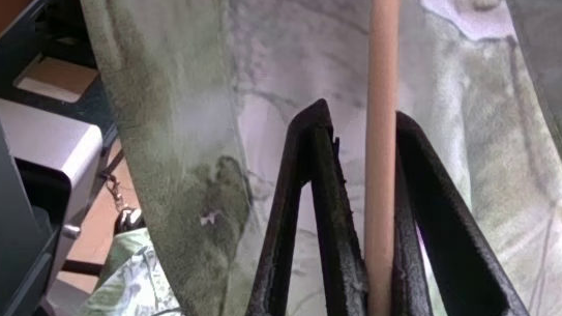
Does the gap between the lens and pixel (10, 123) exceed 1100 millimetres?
No
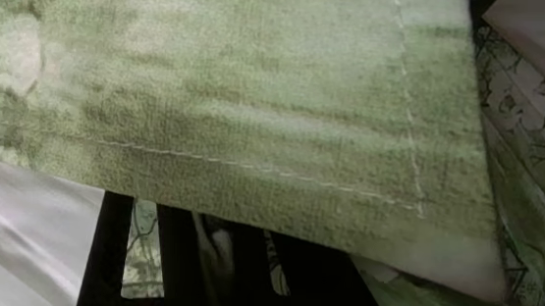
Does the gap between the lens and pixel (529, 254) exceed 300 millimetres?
Yes
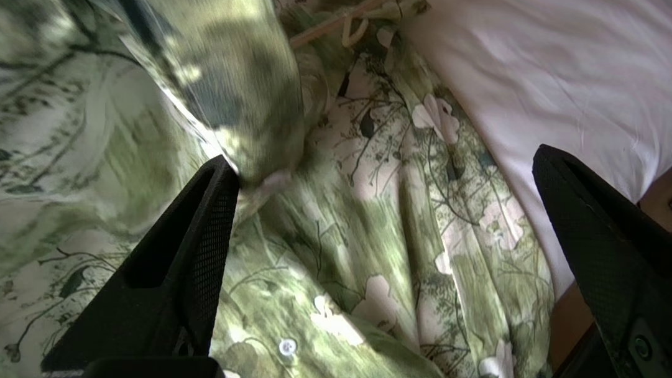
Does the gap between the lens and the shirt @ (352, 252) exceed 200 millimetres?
Yes
